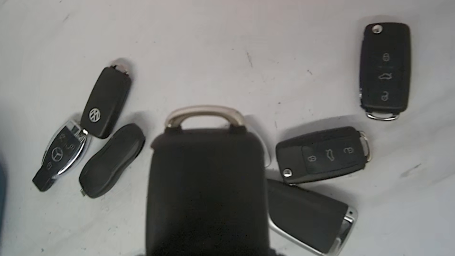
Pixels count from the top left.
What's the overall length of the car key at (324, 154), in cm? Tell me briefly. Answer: Looks like 6.9 centimeters.
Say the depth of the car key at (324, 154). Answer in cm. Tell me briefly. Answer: About 24.4 centimeters.
